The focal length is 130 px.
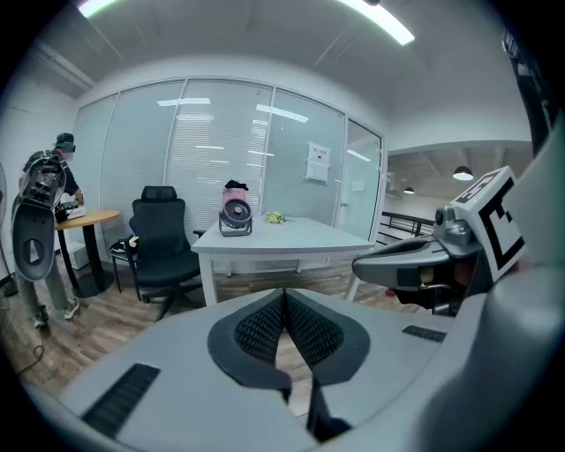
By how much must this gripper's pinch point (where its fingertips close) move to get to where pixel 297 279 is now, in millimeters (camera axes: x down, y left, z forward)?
(644, -175, 1533)

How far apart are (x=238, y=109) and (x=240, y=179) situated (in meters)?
0.846

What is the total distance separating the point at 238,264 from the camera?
5.258ft

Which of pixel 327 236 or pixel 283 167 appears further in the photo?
pixel 283 167

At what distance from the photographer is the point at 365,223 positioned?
2189mm

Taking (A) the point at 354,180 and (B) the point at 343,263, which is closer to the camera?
(A) the point at 354,180

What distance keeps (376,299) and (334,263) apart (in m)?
0.928

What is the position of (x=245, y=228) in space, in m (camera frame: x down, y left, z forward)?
(0.017, 0.227, 0.800)

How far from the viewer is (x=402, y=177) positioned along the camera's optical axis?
2548 mm

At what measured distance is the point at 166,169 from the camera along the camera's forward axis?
113.2cm

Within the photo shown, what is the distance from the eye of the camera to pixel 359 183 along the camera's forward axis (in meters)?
1.978

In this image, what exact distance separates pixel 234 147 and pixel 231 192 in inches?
22.27

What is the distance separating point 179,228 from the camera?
1133 millimetres

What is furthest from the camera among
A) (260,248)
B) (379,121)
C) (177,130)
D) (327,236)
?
(379,121)

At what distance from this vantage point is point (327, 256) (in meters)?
0.691

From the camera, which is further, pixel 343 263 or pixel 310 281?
pixel 343 263

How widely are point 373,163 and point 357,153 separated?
17.89 inches

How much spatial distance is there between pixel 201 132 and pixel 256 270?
178.8cm

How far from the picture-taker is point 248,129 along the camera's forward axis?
130.2cm

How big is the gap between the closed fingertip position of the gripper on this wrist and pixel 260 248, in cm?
46.3

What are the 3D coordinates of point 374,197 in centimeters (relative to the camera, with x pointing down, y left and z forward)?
(-51.7, -168.4, 214.0)

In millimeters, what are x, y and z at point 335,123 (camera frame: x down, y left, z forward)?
(-1481, -766, 1575)

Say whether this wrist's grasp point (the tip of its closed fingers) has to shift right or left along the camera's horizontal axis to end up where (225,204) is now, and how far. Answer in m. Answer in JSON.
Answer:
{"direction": "left", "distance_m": 0.296}

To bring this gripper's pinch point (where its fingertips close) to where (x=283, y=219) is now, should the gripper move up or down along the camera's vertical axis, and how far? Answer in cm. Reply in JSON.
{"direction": "up", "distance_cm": 10.9}

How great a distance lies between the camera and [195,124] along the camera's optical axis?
111.6 cm

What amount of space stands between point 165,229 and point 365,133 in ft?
10.238

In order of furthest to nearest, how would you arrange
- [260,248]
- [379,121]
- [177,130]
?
[379,121], [177,130], [260,248]
